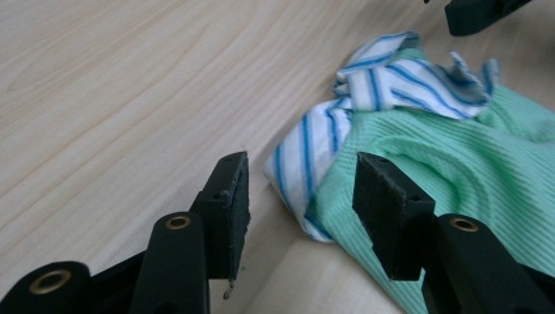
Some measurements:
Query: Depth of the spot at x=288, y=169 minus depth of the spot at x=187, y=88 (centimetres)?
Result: -3.9cm
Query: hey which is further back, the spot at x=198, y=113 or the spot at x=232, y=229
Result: The spot at x=198, y=113
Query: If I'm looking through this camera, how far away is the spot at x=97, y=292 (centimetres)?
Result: 5.9cm
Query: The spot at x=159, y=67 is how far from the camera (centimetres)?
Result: 16.8cm
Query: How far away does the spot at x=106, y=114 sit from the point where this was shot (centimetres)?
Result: 15.1cm
